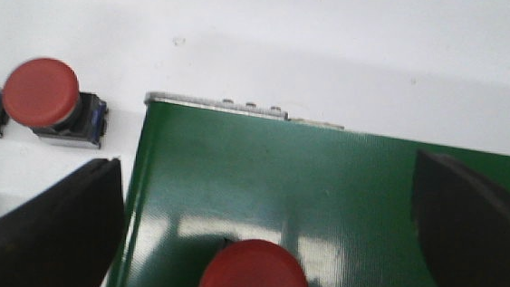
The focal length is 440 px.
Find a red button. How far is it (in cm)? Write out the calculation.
Position in the image: (253, 282)
Endpoints: (201, 280), (305, 280)
Size in the image = 305 − 201 = 104 px
Real size ≈ 3.9 cm
Depth = focal length × real size / size in the image = 440 × 3.9 / 104 = 16.5 cm
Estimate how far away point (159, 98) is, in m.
0.25
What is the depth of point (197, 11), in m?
0.34
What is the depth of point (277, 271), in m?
0.17
